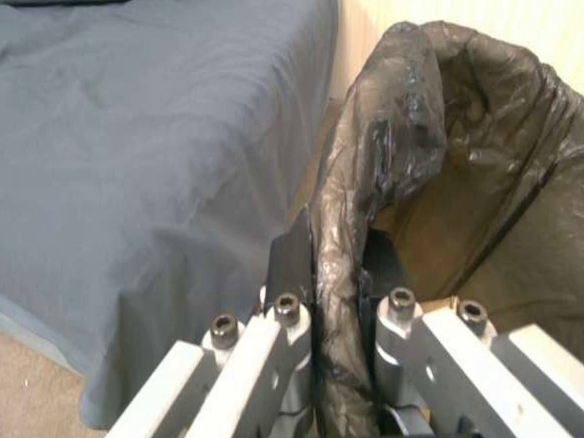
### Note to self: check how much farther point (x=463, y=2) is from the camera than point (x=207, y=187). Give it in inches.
15.7 inches

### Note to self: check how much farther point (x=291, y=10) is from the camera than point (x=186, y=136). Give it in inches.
8.9 inches

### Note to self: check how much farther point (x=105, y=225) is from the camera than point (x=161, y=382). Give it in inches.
7.7 inches

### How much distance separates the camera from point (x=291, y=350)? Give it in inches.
3.7 inches

